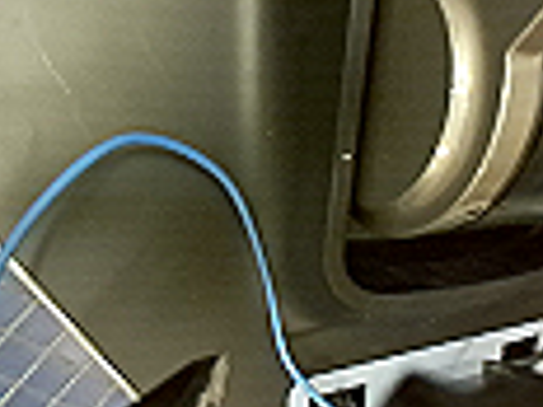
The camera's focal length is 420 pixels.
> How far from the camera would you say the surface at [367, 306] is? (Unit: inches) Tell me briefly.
Depth: 8.6in.
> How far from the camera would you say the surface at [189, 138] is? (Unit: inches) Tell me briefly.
Depth: 7.6in.
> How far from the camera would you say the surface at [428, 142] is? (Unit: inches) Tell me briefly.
Depth: 6.1in.
